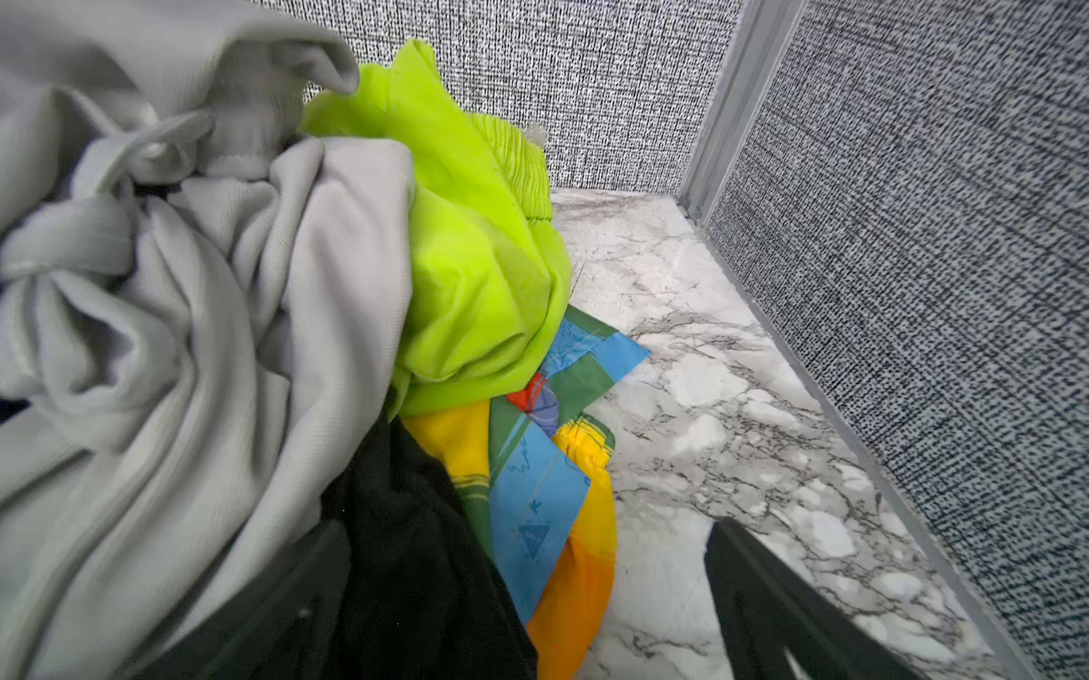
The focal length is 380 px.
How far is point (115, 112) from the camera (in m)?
0.099
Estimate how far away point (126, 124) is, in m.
0.100
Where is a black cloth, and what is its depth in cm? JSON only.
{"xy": [429, 617], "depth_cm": 11.2}
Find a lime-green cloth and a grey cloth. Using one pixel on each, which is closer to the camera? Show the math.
Lime-green cloth: pixel (489, 251), depth ≈ 14.4 cm
Grey cloth: pixel (202, 310), depth ≈ 9.2 cm
Depths: 9.2 < 14.4
Closer: grey cloth
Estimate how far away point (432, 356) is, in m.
0.141
